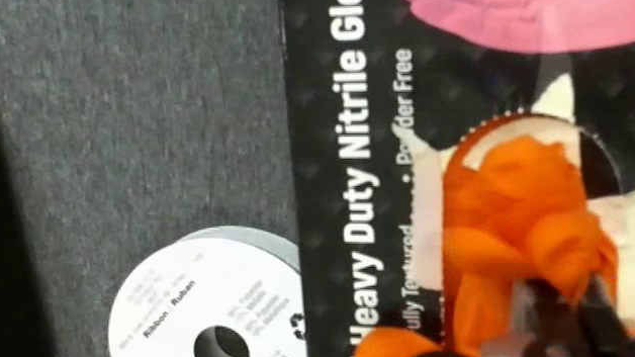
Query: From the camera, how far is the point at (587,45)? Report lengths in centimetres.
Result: Roughly 17.2cm.
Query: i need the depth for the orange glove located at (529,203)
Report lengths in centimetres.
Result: Depth: 17.1cm.
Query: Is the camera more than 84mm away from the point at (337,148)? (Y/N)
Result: Y
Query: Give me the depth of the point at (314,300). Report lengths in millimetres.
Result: 205mm, roughly.
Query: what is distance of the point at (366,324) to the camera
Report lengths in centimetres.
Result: Estimated at 20.0cm.
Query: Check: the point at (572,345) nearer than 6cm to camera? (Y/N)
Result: N
